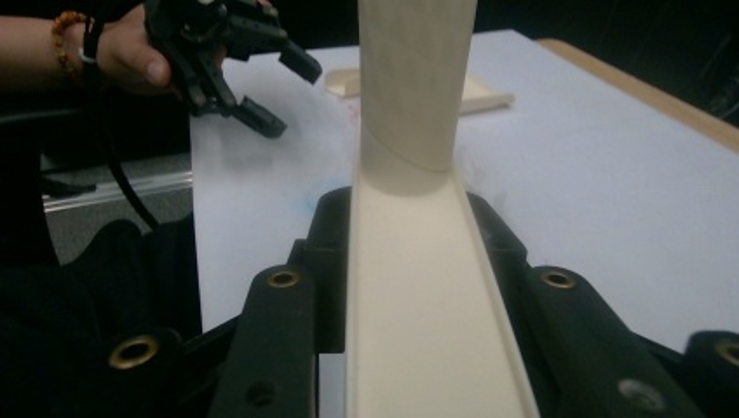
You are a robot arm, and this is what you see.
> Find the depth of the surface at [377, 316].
7.0 centimeters
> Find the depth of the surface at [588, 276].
25.0 centimeters
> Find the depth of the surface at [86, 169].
132.8 centimeters
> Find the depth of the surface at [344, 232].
8.8 centimeters
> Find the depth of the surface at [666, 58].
131.1 centimeters
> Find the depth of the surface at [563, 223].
28.6 centimeters
